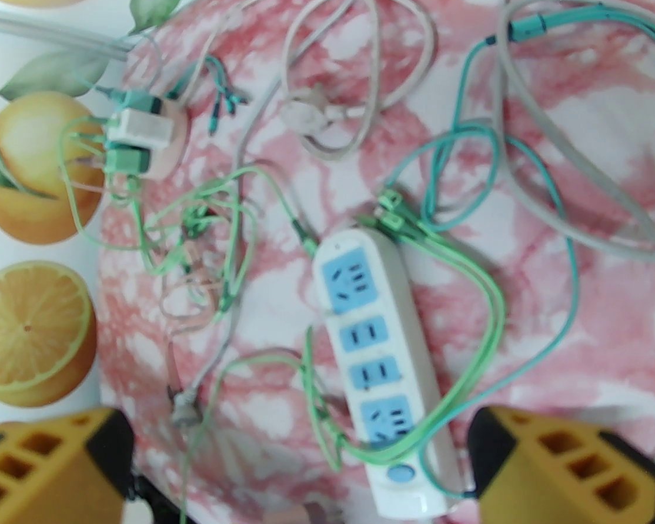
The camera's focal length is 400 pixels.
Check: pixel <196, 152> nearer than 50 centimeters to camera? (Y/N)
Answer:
Y
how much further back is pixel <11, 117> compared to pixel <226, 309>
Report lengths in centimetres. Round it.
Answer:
14
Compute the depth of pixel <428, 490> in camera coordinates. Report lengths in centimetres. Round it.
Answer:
19
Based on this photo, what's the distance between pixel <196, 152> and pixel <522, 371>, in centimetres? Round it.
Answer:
37
